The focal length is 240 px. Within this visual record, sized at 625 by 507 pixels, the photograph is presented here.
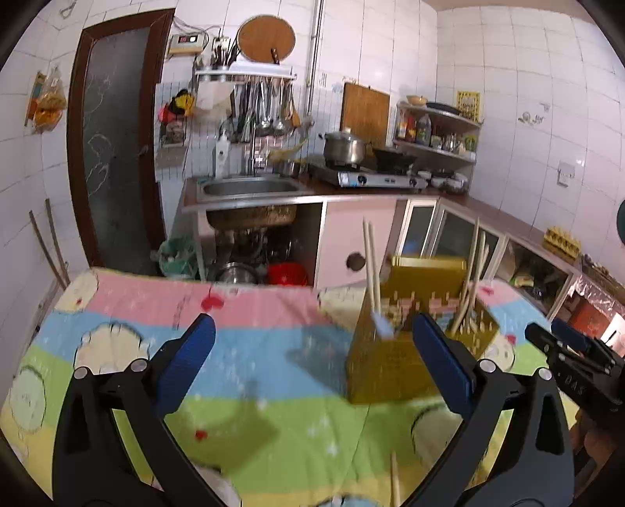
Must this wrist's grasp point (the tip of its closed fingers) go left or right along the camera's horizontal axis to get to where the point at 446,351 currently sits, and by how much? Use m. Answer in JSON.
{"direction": "right", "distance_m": 0.053}

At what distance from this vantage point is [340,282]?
146.8cm

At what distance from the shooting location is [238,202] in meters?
0.892

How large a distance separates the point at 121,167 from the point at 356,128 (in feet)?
5.236

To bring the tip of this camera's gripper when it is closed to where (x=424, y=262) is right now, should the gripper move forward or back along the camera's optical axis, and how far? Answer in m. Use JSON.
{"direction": "forward", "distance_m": 0.117}

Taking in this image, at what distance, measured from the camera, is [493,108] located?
1.302 meters

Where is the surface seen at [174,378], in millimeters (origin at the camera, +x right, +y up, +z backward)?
(-49, -47, -67)

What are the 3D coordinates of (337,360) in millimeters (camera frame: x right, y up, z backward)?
(34, -152, -301)

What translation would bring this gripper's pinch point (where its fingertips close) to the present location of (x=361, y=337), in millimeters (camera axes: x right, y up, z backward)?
(54, -61, -115)

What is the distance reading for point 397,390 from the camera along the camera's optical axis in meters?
0.227

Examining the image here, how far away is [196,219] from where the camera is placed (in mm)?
955

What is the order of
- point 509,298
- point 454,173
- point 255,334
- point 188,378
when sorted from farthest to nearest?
point 454,173 → point 509,298 → point 255,334 → point 188,378

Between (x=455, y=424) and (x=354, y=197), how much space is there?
1042 millimetres

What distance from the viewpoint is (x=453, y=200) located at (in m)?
1.422

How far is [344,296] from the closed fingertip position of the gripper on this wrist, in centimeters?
29.2

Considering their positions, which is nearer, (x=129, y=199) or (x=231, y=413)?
(x=231, y=413)

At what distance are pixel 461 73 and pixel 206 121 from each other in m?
2.164

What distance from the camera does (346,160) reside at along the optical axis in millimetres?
1246

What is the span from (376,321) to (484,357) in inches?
10.89

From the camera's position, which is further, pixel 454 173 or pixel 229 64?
pixel 454 173

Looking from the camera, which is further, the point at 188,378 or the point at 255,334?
the point at 255,334

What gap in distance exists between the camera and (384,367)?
8.09 inches

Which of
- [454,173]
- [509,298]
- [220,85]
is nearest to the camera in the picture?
[509,298]

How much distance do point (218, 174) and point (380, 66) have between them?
4.823ft

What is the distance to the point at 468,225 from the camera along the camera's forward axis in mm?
1306

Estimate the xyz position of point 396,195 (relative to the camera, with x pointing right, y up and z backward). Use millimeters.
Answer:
(471, 300, -1278)

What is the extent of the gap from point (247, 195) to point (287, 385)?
0.851m
